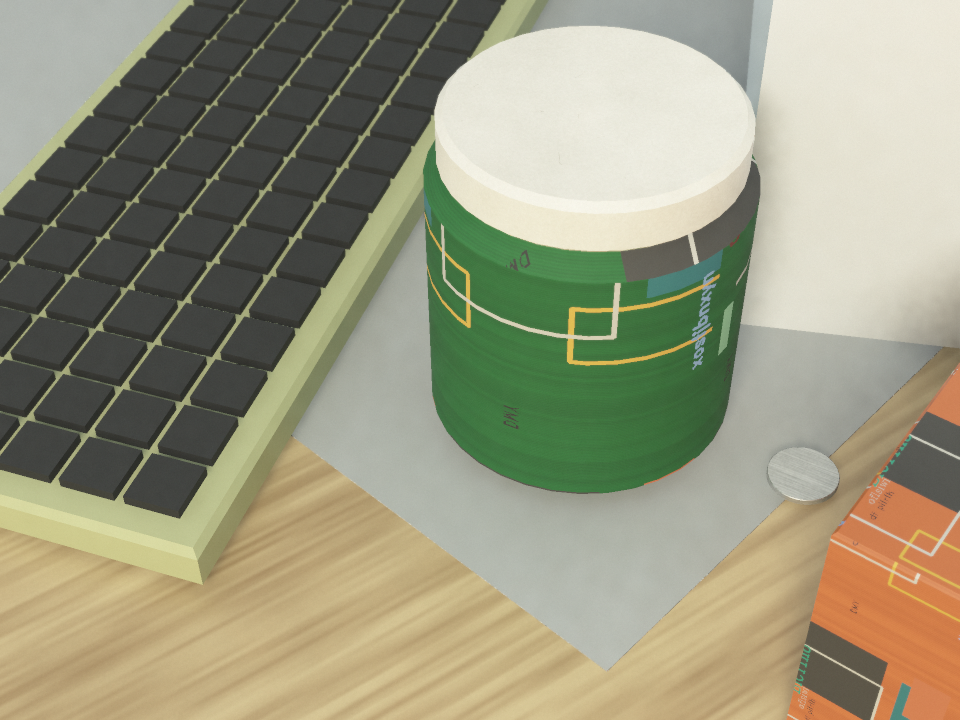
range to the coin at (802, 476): 41.0 centimeters
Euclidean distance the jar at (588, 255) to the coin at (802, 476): 10.4 centimeters
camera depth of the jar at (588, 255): 34.9 centimeters
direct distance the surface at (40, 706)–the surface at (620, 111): 20.2 centimeters
